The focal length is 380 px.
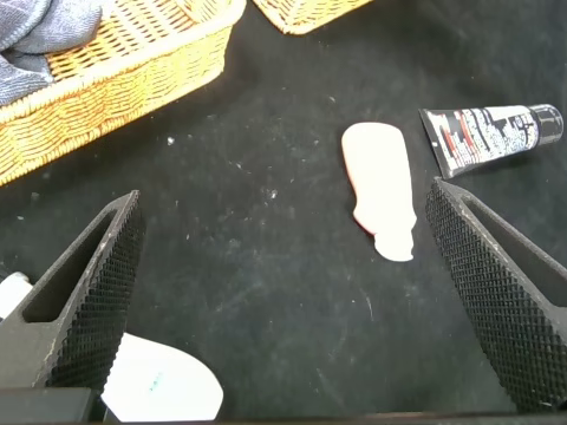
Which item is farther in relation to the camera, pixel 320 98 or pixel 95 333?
pixel 320 98

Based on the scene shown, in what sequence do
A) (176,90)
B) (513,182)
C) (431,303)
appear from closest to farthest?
(176,90), (431,303), (513,182)

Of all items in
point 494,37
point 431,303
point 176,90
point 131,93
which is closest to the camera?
point 131,93

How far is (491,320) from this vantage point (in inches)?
3.87

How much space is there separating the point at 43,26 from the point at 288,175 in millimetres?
201

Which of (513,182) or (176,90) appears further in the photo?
(513,182)

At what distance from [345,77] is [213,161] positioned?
0.544 feet

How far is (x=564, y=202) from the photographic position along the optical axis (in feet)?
1.37

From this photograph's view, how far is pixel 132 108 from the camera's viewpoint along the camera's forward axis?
0.27 m

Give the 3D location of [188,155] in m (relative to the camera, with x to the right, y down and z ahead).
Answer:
(-0.073, -0.044, 0.287)

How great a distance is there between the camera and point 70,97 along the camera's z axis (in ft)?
0.70

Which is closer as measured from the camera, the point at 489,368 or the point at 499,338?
the point at 499,338

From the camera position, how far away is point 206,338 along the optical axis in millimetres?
245

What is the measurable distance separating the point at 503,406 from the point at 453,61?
34.6 centimetres

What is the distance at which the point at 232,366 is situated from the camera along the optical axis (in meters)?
0.24

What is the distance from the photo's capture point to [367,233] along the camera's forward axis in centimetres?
31.7

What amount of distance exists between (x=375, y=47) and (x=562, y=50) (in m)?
0.30

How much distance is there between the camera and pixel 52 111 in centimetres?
21.3

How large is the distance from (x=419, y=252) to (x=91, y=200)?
10.23 inches

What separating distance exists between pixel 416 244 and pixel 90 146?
0.27 metres

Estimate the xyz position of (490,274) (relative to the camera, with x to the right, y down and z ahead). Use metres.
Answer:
(0.051, 0.015, 0.098)

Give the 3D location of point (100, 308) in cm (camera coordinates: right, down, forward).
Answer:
(-4.1, 2.2, 8.2)

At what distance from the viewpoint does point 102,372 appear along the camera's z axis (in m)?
0.08
